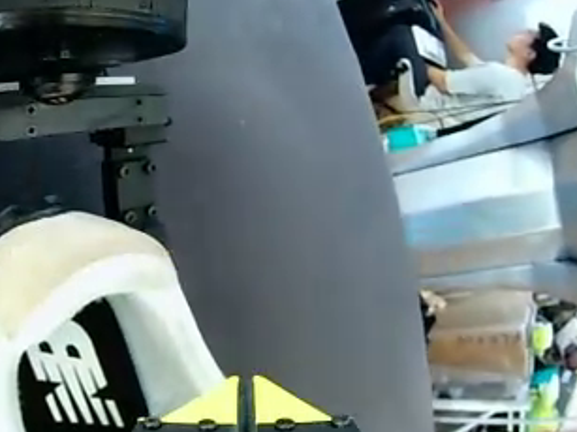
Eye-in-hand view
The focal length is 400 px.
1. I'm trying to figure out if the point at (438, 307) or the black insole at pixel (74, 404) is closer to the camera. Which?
black insole at pixel (74, 404)
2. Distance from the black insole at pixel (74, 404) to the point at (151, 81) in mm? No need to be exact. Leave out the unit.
198
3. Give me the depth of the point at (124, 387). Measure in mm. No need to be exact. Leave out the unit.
151
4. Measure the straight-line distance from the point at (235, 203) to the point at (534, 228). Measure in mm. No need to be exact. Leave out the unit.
592
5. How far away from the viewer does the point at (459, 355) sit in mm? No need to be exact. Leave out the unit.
1887
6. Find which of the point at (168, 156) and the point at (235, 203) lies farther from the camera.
point at (235, 203)
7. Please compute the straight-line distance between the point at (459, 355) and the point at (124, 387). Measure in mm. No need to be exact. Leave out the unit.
2105
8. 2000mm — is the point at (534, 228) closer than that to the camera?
yes
